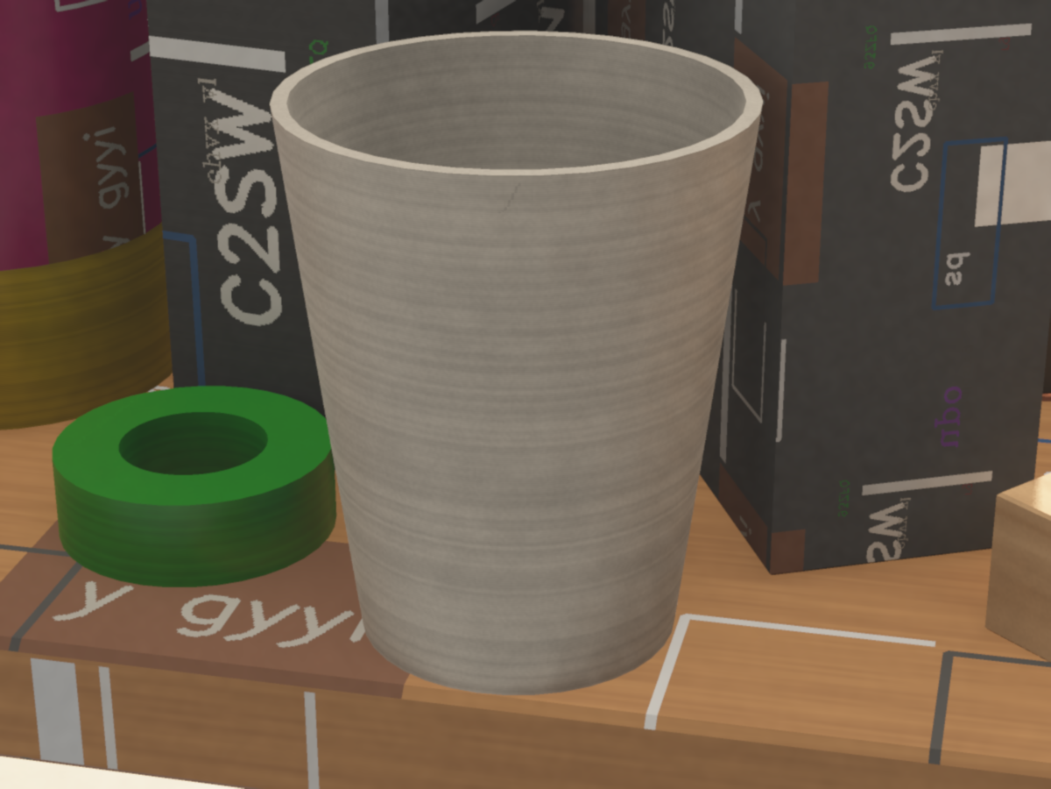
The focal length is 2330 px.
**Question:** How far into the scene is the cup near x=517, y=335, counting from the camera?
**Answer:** That's 40.3 centimeters.

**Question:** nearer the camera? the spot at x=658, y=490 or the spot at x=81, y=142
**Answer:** Pretty sure it's the spot at x=658, y=490.

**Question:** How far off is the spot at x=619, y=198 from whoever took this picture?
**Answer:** Its depth is about 39.3 centimeters.

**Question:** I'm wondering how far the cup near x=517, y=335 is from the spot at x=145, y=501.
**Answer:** ~11.1 centimeters

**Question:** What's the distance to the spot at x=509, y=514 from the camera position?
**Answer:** It's 42.2 centimeters away.

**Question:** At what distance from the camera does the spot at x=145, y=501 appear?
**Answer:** It's about 47.7 centimeters away.

